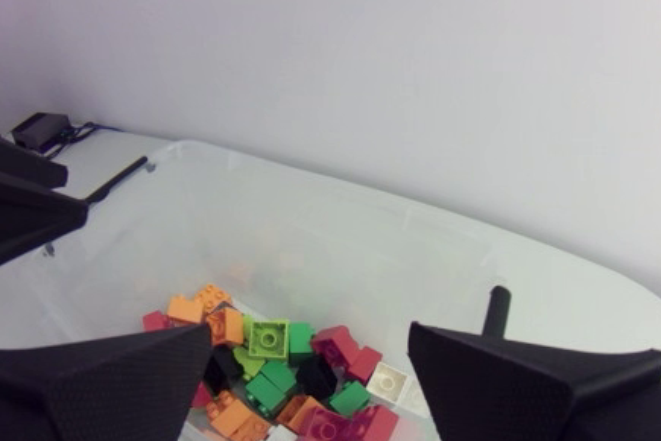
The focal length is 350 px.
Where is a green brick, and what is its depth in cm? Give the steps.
Location: (269, 330)
Opposite edges: (268, 321), (268, 359)
Size in pixels = 359 - 321 = 38 px
Actual size: about 3.3 cm
Depth = focal length * actual size / size in pixels = 350 * 3.3 / 38 = 30.4 cm
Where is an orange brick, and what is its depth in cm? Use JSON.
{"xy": [184, 312], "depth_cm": 29.7}
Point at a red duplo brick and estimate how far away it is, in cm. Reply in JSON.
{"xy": [374, 420], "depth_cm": 23.4}
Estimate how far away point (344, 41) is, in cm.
39.7
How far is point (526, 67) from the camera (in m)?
0.314
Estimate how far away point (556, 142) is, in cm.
35.3
